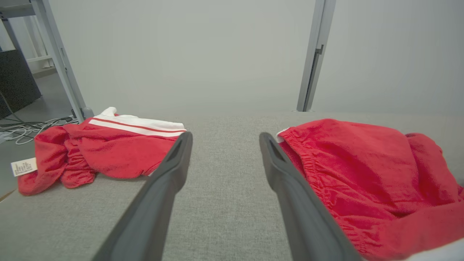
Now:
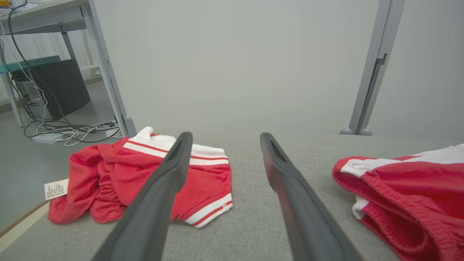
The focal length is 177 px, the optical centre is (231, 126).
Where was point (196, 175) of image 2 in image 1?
[158, 142]
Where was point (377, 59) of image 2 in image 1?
[316, 49]
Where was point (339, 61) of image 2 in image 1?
[286, 50]
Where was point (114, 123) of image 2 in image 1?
[72, 118]
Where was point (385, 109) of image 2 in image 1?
[326, 91]
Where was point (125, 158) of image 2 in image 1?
[92, 132]
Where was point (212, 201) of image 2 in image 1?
hidden
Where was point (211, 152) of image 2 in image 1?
[172, 126]
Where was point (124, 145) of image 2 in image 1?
[89, 122]
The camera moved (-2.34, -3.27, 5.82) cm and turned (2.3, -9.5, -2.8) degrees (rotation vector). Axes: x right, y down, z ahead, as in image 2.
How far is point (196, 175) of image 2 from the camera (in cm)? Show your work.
Same point in image 1: (158, 142)
Lens distortion: small
Corrected for the turn = (158, 142) rotated by (-2.3, 9.5, 2.8) degrees = (189, 145)
Disparity in y = 145 - 175 = -30 px
Pixels from centre = 145 - 126 = 19 px
Depth = (focal length * move down - pixels from centre * move ahead) / disparity = (177 * (-3.27) - 19 * 5.82) / (-30) = (-578.79 - 110.58) / (-30) = -689.37 / (-30) = 23.0 cm
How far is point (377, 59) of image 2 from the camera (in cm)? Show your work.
Same point in image 1: (316, 49)
Lens distortion: too large to triangulate
Depth by eye: about 53.2 cm
